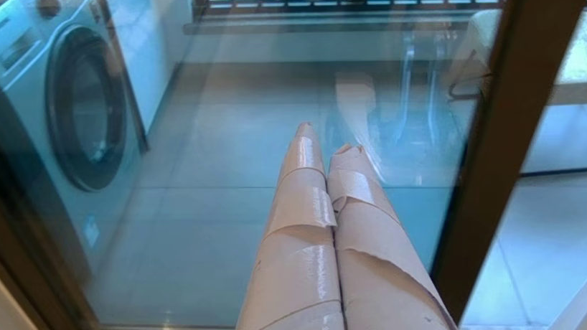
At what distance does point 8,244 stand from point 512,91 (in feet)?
2.829

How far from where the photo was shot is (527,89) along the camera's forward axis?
24.29 inches

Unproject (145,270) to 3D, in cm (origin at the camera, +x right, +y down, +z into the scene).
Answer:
(-31.5, 22.5, 97.2)

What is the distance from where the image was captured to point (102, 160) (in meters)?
0.770

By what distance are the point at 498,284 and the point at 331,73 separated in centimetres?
105.3

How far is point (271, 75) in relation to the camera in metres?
0.678

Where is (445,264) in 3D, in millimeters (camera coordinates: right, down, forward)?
(276, 182, 841)

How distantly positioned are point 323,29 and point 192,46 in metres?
0.179

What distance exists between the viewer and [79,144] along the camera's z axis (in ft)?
2.440

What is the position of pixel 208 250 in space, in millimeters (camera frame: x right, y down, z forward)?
(-171, 174, 924)

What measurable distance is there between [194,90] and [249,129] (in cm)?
10.3

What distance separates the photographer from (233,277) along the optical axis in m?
0.984

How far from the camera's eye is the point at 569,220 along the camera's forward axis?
5.184 ft

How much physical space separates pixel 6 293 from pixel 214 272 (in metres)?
0.417

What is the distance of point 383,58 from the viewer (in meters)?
0.653

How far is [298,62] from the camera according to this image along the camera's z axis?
0.662 m

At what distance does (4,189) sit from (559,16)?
866mm

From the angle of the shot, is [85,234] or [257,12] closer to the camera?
[257,12]

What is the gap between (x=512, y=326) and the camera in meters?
1.298

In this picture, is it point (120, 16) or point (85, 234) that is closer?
point (120, 16)
